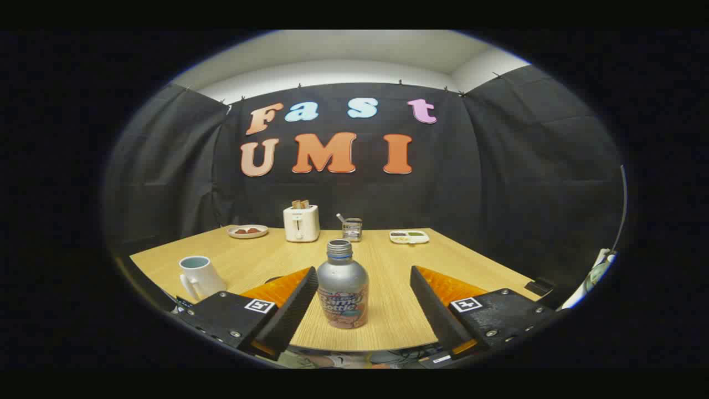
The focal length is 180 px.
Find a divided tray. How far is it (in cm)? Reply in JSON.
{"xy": [409, 237], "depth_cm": 65.2}
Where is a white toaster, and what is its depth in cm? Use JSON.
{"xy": [301, 222], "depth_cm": 61.0}
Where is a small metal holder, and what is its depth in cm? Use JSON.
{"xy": [351, 229], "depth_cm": 65.9}
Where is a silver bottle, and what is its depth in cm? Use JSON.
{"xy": [342, 285], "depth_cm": 17.6}
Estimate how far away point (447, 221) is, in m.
0.869
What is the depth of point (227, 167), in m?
0.772
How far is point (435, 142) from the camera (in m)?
0.823
